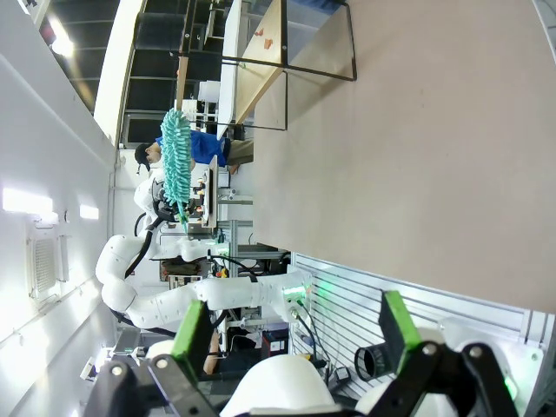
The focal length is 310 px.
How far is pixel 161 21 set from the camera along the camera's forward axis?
67.7 cm

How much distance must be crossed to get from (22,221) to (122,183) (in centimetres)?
351.7

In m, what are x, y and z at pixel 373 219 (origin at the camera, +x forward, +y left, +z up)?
(0.539, -0.168, -0.008)

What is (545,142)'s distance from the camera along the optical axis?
232 mm

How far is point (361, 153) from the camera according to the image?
1.881ft

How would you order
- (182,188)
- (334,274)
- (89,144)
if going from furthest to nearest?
(89,144) → (334,274) → (182,188)

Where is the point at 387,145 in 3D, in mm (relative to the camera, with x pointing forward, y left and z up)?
(498, -183, 117)

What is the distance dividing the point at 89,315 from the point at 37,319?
1798mm

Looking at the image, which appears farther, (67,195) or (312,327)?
(67,195)

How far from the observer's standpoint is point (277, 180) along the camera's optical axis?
3.379 feet

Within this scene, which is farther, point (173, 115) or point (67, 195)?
point (67, 195)

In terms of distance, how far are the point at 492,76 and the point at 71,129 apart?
157.70 inches

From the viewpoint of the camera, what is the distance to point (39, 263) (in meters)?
2.366

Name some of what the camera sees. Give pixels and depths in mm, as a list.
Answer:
- shelf (270,43): 584 mm

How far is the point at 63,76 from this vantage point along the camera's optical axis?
100.92 inches

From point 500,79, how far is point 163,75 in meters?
6.181

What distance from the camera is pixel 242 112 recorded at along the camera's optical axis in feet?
2.687

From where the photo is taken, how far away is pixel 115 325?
5243mm
